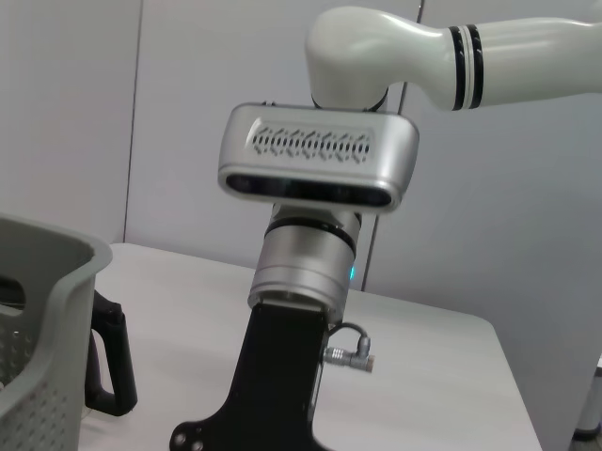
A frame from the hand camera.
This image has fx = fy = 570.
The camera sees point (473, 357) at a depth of 707 mm.
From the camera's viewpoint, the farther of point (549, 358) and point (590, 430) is point (590, 430).
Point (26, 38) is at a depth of 607 mm.
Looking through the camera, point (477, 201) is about 827 mm away.
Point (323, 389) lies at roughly 582 mm from the camera.
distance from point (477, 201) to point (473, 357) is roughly 235 mm
